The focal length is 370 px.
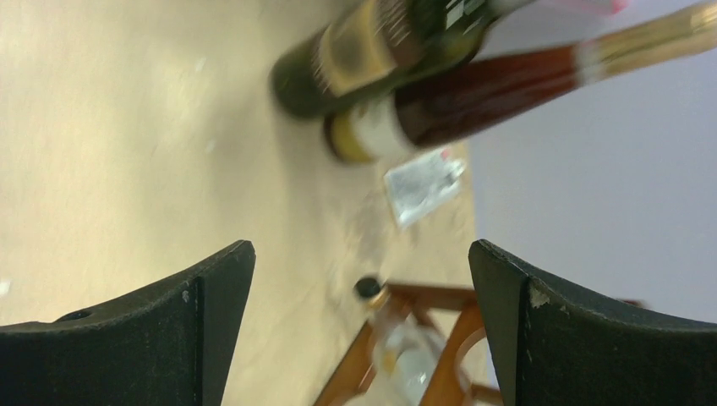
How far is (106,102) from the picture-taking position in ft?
0.866

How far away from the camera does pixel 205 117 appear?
316mm

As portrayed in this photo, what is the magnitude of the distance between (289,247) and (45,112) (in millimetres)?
213

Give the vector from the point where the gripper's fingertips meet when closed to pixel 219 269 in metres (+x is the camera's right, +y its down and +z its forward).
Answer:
(-0.044, 0.004, -0.036)

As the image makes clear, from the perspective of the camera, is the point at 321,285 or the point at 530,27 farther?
the point at 530,27

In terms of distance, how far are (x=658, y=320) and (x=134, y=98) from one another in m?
0.329

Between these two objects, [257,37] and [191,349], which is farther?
[257,37]

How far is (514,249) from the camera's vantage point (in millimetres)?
609

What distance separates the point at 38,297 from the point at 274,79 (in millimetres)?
255

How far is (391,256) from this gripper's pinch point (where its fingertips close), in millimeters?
336

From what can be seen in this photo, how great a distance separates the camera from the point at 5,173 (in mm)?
223

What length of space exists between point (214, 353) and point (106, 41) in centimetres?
27.0

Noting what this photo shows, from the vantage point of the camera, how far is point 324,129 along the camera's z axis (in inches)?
16.10

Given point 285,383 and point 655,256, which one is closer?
point 285,383

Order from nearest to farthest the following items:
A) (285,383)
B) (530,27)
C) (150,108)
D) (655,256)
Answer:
1. (150,108)
2. (285,383)
3. (655,256)
4. (530,27)

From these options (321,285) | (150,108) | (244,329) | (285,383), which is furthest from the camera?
(321,285)

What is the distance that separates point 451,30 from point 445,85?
0.061 m

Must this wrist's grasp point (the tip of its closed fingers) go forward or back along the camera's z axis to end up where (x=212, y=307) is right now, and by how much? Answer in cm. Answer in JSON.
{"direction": "back", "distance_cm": 4.1}

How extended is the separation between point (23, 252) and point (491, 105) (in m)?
0.338

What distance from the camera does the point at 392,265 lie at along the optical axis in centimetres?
48.1

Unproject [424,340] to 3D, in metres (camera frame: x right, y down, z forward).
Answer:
(0.074, 0.165, 0.462)

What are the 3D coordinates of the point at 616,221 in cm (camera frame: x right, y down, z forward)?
(35.0, 1.7, 50.6)

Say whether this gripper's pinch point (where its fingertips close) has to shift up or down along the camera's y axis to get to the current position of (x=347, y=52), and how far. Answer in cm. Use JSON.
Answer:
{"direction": "up", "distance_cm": 13.9}

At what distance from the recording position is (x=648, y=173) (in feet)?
1.574

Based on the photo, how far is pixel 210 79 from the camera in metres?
0.322

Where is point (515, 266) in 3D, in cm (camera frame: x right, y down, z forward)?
(4.5, 1.7, 10.9)

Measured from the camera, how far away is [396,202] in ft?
1.615
